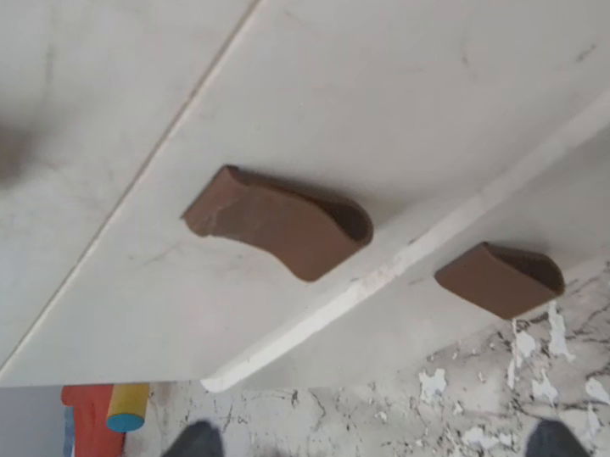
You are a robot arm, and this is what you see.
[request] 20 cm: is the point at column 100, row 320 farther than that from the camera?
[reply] No
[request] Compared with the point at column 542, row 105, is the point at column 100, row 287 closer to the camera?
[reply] No
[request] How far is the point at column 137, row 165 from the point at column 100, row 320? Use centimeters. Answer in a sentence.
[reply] From the point at column 137, row 165 to the point at column 100, row 320 it is 6.9 cm.
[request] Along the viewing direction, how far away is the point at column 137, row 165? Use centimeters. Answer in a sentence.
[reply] The distance from the camera to the point at column 137, row 165 is 10.6 cm.
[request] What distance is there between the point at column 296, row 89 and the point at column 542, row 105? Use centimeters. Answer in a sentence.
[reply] Measured in 3D, the distance from the point at column 296, row 89 to the point at column 542, row 105 is 5.1 cm.
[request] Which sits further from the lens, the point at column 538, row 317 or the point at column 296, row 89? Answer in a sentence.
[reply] From the camera's viewpoint, the farther of the point at column 296, row 89 and the point at column 538, row 317 is the point at column 538, row 317.
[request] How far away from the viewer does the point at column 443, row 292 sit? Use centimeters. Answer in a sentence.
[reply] From the lens, the point at column 443, row 292 is about 18.0 cm away.
